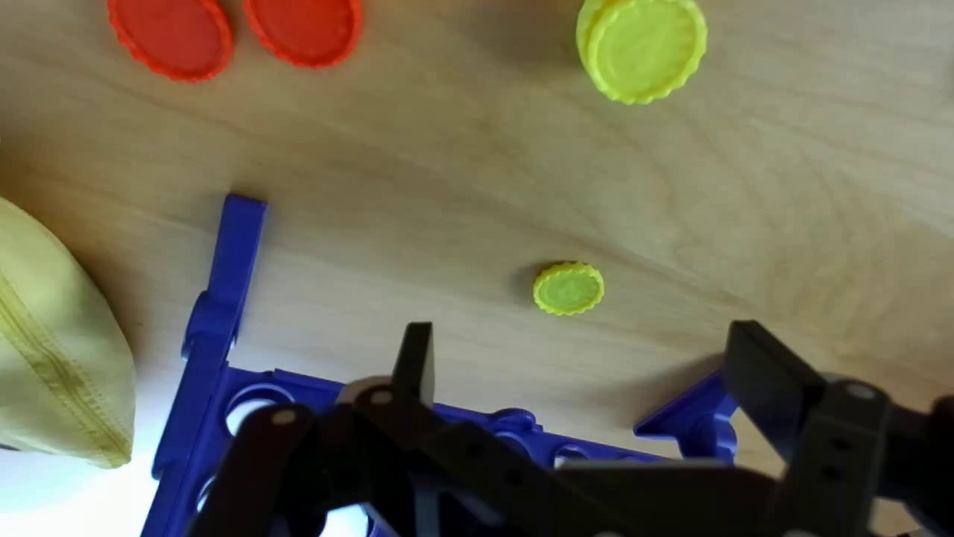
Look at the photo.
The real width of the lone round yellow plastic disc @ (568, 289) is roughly 33 mm.
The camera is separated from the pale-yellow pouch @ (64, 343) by 235 mm.
